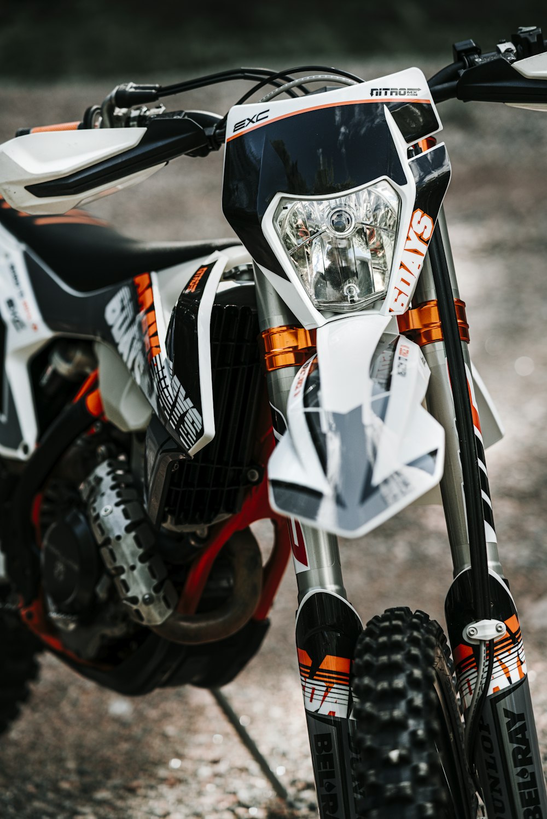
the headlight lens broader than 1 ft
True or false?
false
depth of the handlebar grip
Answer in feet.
approximately 7.0 ft
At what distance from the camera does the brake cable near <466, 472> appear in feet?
approximately 5.9 ft
